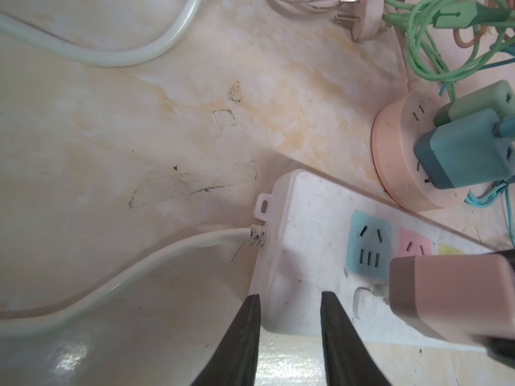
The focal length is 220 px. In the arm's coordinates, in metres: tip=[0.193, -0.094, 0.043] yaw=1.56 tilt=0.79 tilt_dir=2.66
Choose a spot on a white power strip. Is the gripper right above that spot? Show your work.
White power strip: at (304, 214)
Where the gripper would land: (278, 302)
Offset right in the picture ≈ 0.015 m
Offset up in the picture ≈ 0.040 m
Picture right, in the arm's axes = (cos(yaw), sin(yaw)) = (cos(1.56), sin(1.56)) = (0.011, 1.000)
Picture up, in the arm's axes = (-sin(yaw), cos(yaw)) = (-1.000, 0.011)
Move = offset right × picture right + offset up × picture up = 0.015 × (0.011, 1.000) + 0.040 × (-1.000, 0.011) = (-0.040, 0.015) m
New position = tip + move = (0.193, -0.094) + (-0.040, 0.015) = (0.153, -0.079) m
Distance to move = √((-0.040)² + 0.015²) = 0.043 m
Lined up (within 0.02 m)? 0.043 ≥ 0.02, so no
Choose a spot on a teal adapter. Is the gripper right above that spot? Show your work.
Teal adapter: at (461, 150)
Where the gripper would land: (278, 302)
Offset right in the picture ≈ 0.119 m
Offset up in the picture ≈ 0.080 m
Picture right, in the arm's axes = (cos(yaw), sin(yaw)) = (cos(1.56), sin(1.56)) = (0.011, 1.000)
Picture up, in the arm's axes = (-sin(yaw), cos(yaw)) = (-1.000, 0.011)
Move = offset right × picture right + offset up × picture up = 0.119 × (0.011, 1.000) + 0.080 × (-1.000, 0.011) = (-0.079, 0.120) m
New position = tip + move = (0.193, -0.094) + (-0.079, 0.120) = (0.114, 0.026) m
Distance to move = √((-0.079)² + 0.120²) = 0.144 m
Lined up (within 0.02 m)? 0.144 ≥ 0.02, so no
